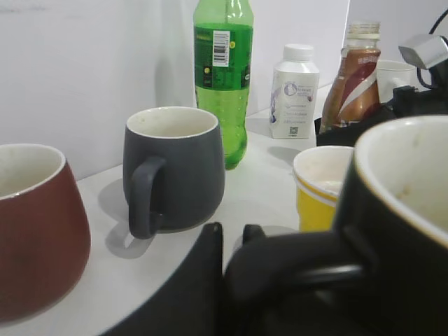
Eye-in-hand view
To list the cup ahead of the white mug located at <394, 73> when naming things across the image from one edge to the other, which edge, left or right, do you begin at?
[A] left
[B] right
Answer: [A] left
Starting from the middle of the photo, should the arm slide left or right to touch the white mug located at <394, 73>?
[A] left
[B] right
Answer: [B] right
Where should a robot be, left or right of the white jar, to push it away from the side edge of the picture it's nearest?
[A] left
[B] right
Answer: [B] right
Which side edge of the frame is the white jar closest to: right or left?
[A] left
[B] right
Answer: [B] right
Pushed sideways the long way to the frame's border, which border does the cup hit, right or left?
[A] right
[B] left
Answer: [A] right
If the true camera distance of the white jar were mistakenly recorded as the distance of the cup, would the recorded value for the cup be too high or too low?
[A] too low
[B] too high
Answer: [B] too high
